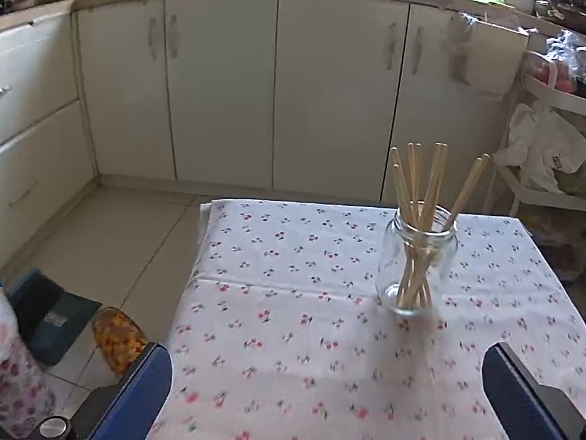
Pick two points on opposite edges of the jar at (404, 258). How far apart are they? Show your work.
Physical span ~ 8.1 cm
Edge pixels: (380, 253), (450, 268)
Apparent span = sqrt((450 - 380)**2 + (268 - 253)**2) = 72 px
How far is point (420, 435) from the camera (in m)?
0.320
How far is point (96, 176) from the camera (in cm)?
136.6
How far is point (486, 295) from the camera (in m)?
0.483
